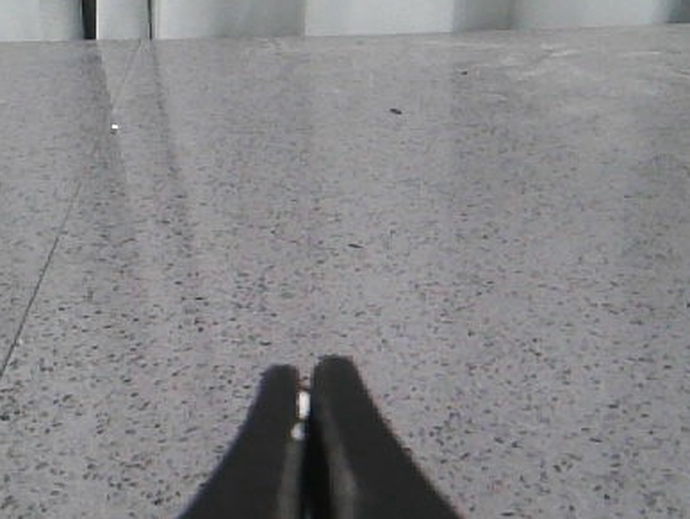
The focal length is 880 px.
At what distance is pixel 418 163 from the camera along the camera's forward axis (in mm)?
441

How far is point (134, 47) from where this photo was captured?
63.4 centimetres

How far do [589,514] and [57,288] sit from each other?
0.655ft

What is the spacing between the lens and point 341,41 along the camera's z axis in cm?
65.5

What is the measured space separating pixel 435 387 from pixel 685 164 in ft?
0.768

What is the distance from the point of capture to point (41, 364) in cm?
28.3

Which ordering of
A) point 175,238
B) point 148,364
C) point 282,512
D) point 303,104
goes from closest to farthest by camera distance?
point 282,512
point 148,364
point 175,238
point 303,104

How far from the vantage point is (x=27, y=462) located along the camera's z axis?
24.3 centimetres

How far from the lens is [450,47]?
64.6cm

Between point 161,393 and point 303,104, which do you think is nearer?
point 161,393

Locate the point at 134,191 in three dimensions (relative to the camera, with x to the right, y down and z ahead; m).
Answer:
(-0.098, -0.032, 0.406)

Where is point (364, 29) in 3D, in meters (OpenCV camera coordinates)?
(0.016, -0.184, 0.691)

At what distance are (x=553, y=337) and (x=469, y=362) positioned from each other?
3.4cm

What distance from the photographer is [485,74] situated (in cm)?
58.0

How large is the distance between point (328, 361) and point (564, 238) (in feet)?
0.895

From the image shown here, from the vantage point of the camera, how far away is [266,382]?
0.108 metres

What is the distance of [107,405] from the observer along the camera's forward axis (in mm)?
266

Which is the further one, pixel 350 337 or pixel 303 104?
pixel 303 104

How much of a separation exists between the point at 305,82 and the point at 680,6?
1.127 ft

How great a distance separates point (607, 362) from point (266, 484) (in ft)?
0.741

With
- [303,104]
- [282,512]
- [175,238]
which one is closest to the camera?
[282,512]

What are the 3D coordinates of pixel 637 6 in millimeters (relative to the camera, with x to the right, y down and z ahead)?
(231, -201, 697)

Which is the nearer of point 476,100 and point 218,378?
point 218,378
